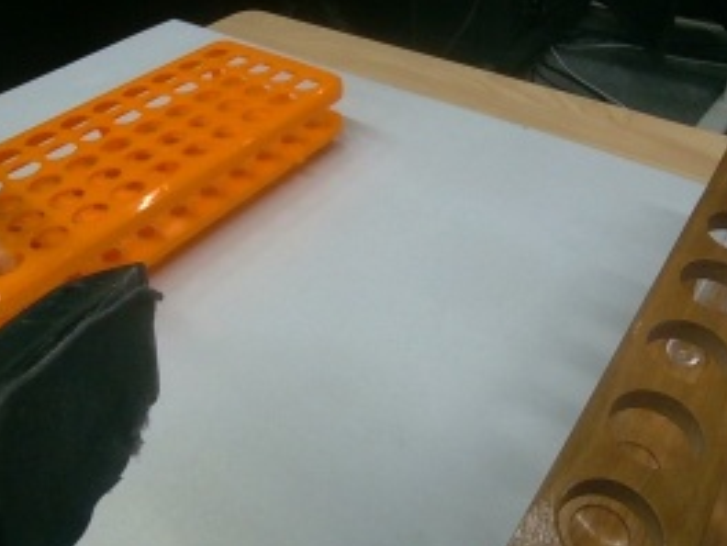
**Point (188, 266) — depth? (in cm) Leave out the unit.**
33.7

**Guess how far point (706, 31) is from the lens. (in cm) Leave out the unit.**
188.6

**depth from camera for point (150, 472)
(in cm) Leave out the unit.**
24.9

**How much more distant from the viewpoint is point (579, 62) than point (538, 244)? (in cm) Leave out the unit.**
148.3

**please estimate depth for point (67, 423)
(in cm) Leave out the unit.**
6.7

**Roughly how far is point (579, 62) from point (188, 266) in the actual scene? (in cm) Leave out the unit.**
178.4

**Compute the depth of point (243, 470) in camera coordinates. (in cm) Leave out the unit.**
24.6

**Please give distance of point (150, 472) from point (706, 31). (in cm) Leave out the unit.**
221.6

